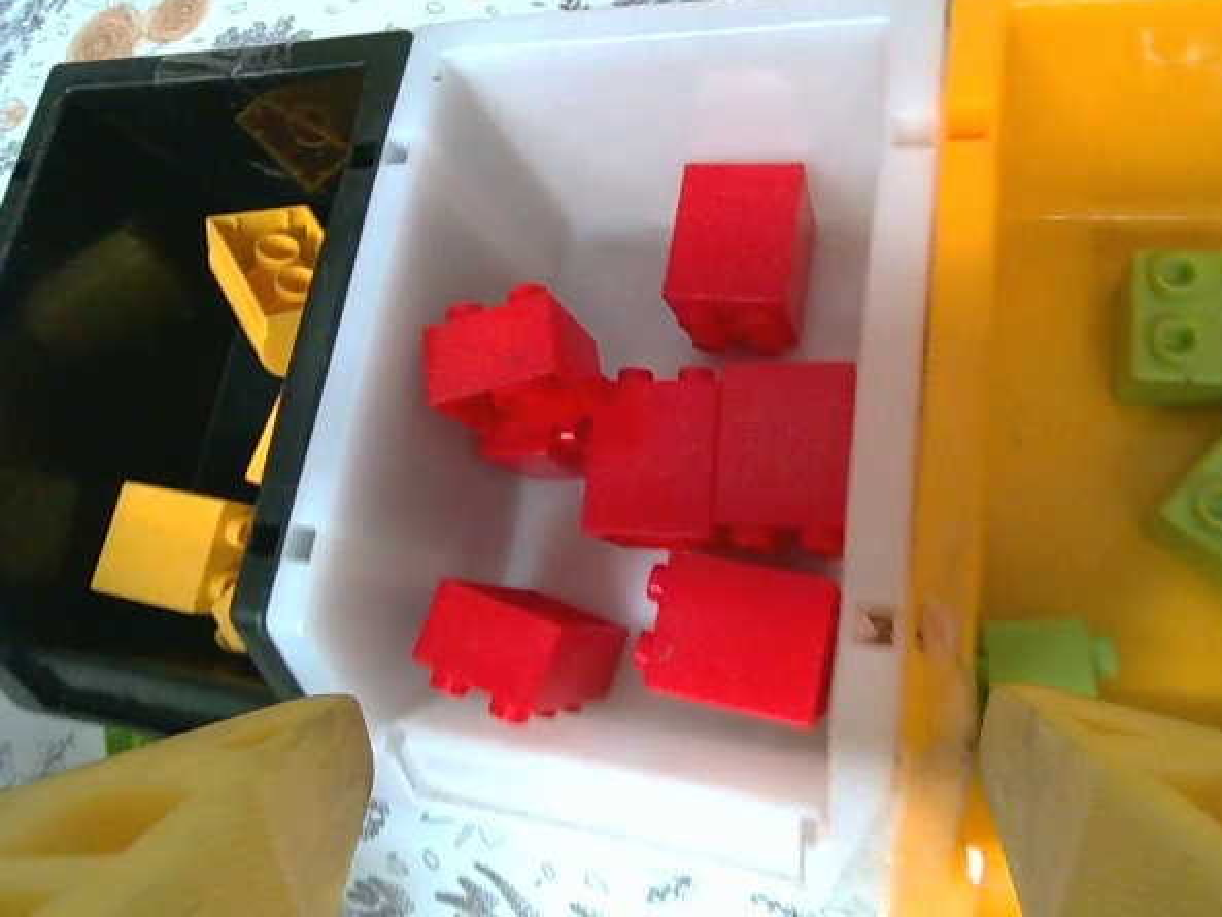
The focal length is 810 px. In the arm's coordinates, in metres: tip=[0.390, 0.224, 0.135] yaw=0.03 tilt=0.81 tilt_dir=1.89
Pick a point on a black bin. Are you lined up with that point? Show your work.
Black bin: pixel (83, 217)
Going straight down, the gripper lands at: (787, 710)
Gap right in the image ~ -0.187 m
Gap up in the image ~ 0.135 m
Image right, in the arm's axes = (cos(yaw), sin(yaw)) = (cos(0.03), sin(0.03)) = (1.000, 0.030)
Image up, in the arm's axes = (-sin(yaw), cos(yaw)) = (-0.030, 1.000)
Move = gap right * image right + gap up * image up = -0.187 * (1.000, 0.030) + 0.135 * (-0.030, 1.000) = (-0.191, 0.129) m
Goal = tip + move = (0.390, 0.224) + (-0.191, 0.129) = (0.199, 0.353) m
Length of the move = sqrt((-0.191)**2 + 0.129**2) = 0.230 m
Lined up (within 0.02 m)? 0.230 >= 0.02, so no
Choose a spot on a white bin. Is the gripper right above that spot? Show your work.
White bin: pixel (495, 134)
Going straight down, the gripper lands at: (787, 710)
Gap right in the image ~ -0.061 m
Gap up in the image ~ 0.140 m
Image right, in the arm's axes = (cos(yaw), sin(yaw)) = (cos(0.03), sin(0.03)) = (1.000, 0.030)
Image up, in the arm's axes = (-sin(yaw), cos(yaw)) = (-0.030, 1.000)
Move = gap right * image right + gap up * image up = -0.061 * (1.000, 0.030) + 0.140 * (-0.030, 1.000) = (-0.065, 0.138) m
Goal = tip + move = (0.390, 0.224) + (-0.065, 0.138) = (0.325, 0.362) m
Length of the move = sqrt((-0.065)**2 + 0.138**2) = 0.153 m
Lined up (within 0.02 m)? 0.153 >= 0.02, so no
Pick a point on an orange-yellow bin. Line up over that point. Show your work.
Orange-yellow bin: pixel (1072, 176)
Going straight down, the gripper lands at: (787, 710)
Gap right in the image ~ 0.076 m
Gap up in the image ~ 0.118 m
Image right, in the arm's axes = (cos(yaw), sin(yaw)) = (cos(0.03), sin(0.03)) = (1.000, 0.030)
Image up, in the arm's axes = (-sin(yaw), cos(yaw)) = (-0.030, 1.000)
Move = gap right * image right + gap up * image up = 0.076 * (1.000, 0.030) + 0.118 * (-0.030, 1.000) = (0.072, 0.120) m
Goal = tip + move = (0.390, 0.224) + (0.072, 0.120) = (0.462, 0.344) m
Length of the move = sqrt(0.072**2 + 0.120**2) = 0.140 m
Already lined up (within 0.02 m)? 0.140 >= 0.02, so no
